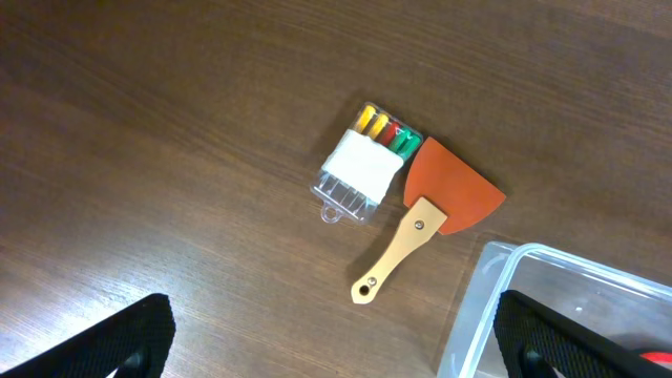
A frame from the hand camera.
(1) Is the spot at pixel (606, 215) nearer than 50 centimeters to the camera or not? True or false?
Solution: true
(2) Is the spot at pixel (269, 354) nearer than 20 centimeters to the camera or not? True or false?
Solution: false
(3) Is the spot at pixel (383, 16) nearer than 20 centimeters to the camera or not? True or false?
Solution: false
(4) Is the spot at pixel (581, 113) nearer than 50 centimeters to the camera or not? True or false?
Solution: true
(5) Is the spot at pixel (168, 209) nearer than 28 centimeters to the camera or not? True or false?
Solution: false
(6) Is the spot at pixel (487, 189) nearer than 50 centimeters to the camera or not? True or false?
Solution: true
